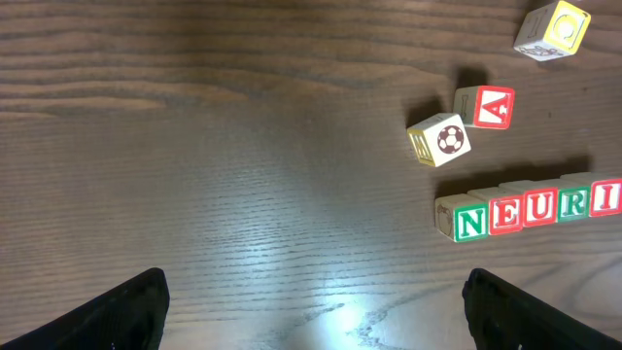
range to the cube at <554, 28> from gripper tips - 261 millimetres.
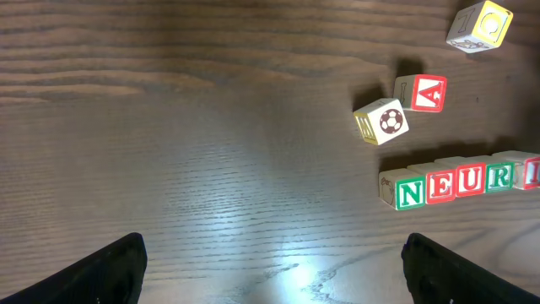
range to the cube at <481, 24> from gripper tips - 261 millimetres.
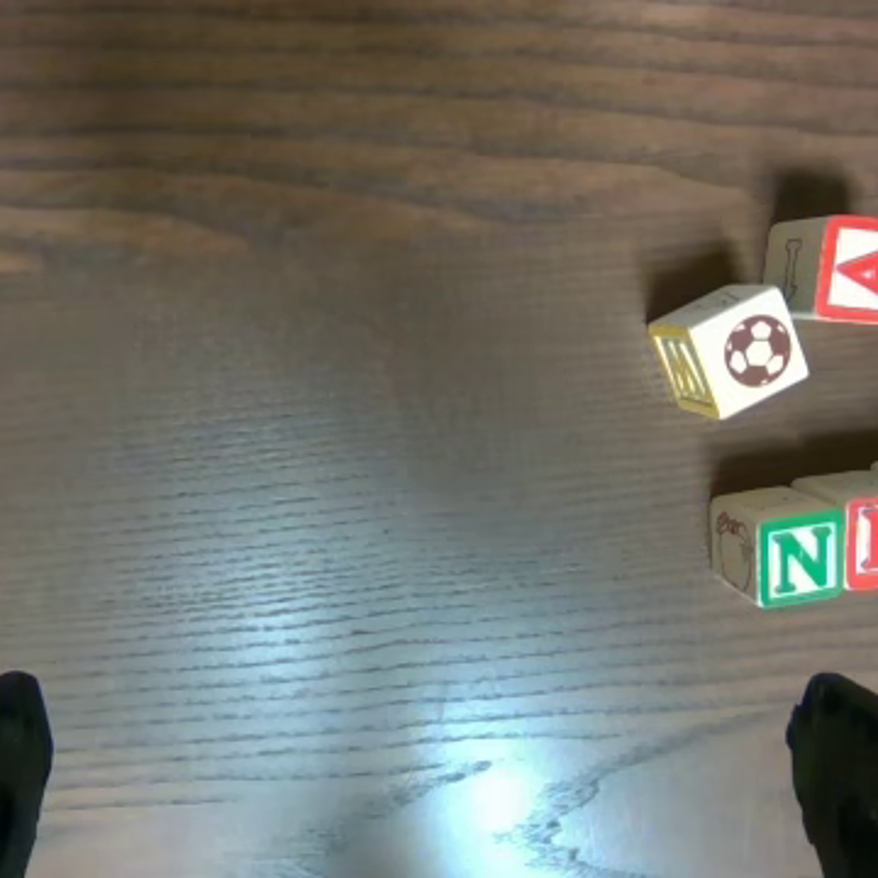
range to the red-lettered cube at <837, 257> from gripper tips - 204 millimetres.
